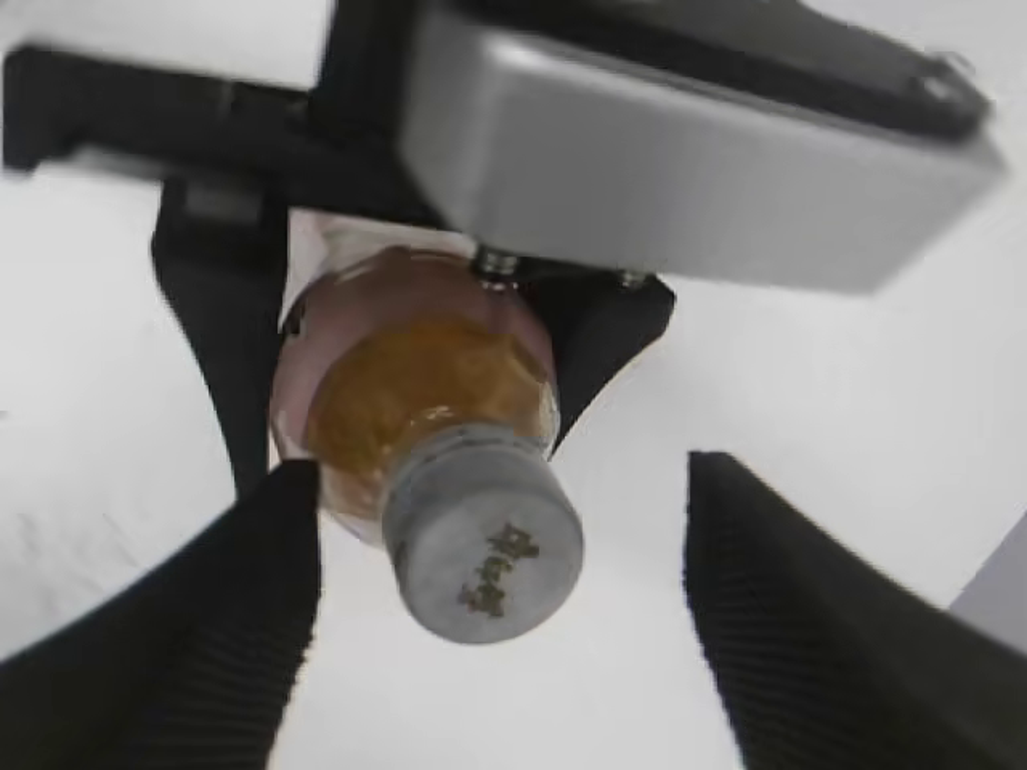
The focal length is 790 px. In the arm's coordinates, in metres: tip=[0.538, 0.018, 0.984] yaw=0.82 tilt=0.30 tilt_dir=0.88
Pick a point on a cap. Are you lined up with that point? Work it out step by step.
Cap: pixel (483, 554)
Going straight down, the gripper lands at: (510, 520)
Offset right in the image ~ -0.005 m
Offset up in the image ~ -0.003 m
Image right, in the arm's axes = (cos(yaw), sin(yaw)) = (cos(0.82), sin(0.82)) = (0.682, 0.731)
Image up, in the arm's axes = (-sin(yaw), cos(yaw)) = (-0.731, 0.682)
Move = offset right * image right + offset up * image up = -0.005 * (0.682, 0.731) + (-0.003) * (-0.731, 0.682) = (-0.001, -0.006) m
Target = tip + move = (0.538, 0.018) + (-0.001, -0.006) = (0.537, 0.012) m
Distance to move = sqrt((-0.001)**2 + (-0.006)**2) = 0.006 m
Lined up (within 0.02 m)? 0.006 < 0.02, so yes
